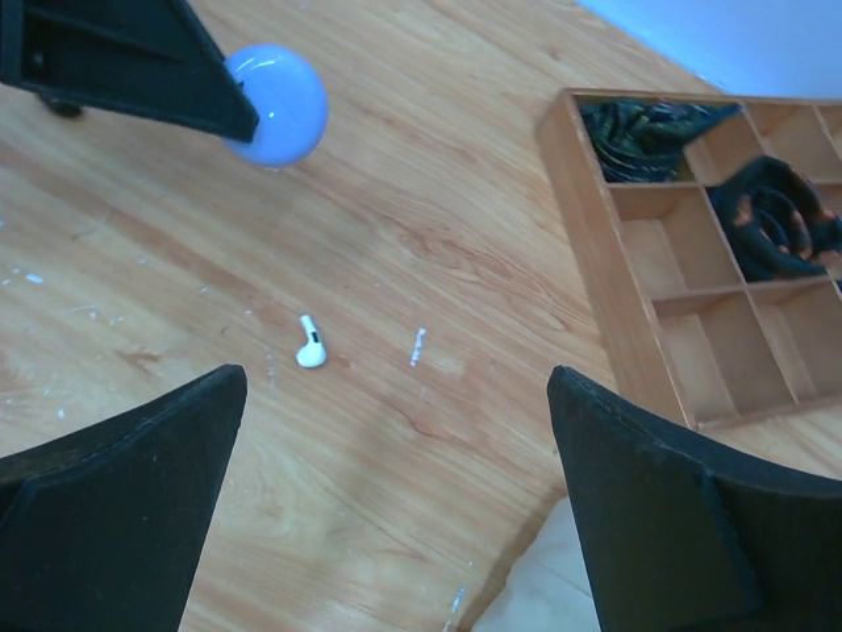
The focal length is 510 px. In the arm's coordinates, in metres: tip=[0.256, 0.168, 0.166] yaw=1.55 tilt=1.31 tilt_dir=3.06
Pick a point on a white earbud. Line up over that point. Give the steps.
White earbud: at (312, 345)
Where the gripper would land: (336, 461)
Gap right in the picture ≈ -0.020 m
Gap up in the picture ≈ 0.062 m
Picture right, in the arm's axes = (cos(yaw), sin(yaw)) = (cos(1.55), sin(1.55)) = (0.021, 1.000)
Picture up, in the arm's axes = (-sin(yaw), cos(yaw)) = (-1.000, 0.021)
Move = gap right * picture right + gap up * picture up = -0.020 * (0.021, 1.000) + 0.062 * (-1.000, 0.021) = (-0.062, -0.019) m
Target = tip + move = (0.256, 0.168) + (-0.062, -0.019) = (0.194, 0.149) m
Length of the move = sqrt((-0.062)^2 + (-0.019)^2) = 0.065 m
Lined up to begin with (within 0.02 m)? 0.065 >= 0.02, so no
